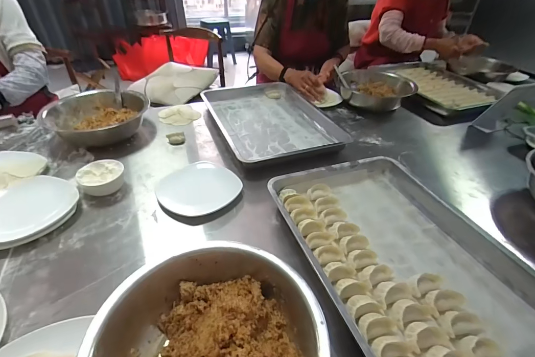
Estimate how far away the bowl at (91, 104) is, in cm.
88.9
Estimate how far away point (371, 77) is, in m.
1.08
